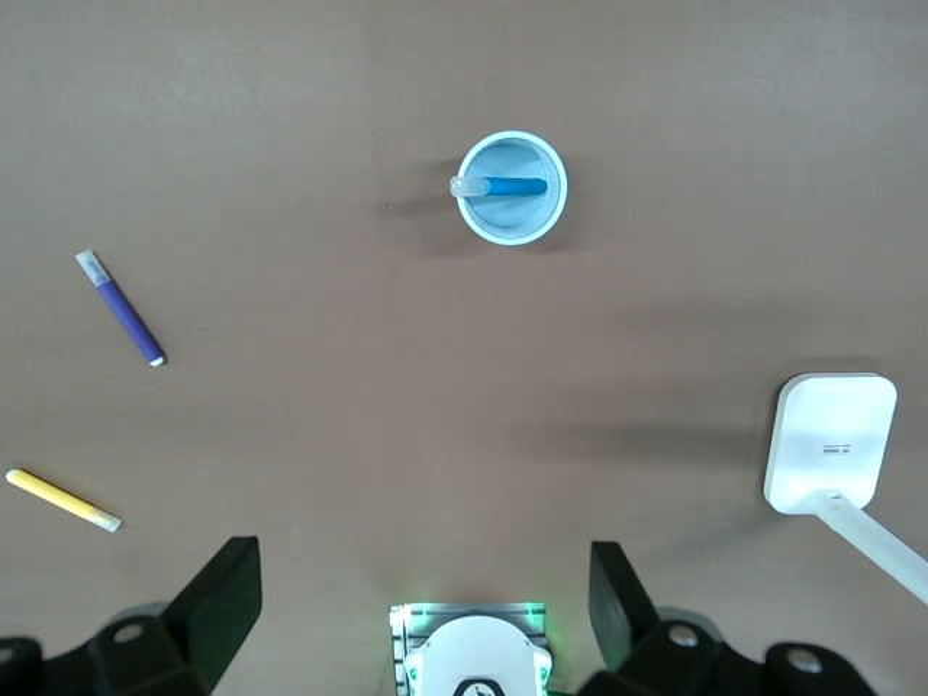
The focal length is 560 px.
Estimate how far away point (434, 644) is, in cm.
68.3
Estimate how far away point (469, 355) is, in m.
0.600
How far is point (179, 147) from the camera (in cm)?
53.7
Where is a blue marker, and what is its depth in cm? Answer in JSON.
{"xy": [89, 261], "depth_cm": 56.6}
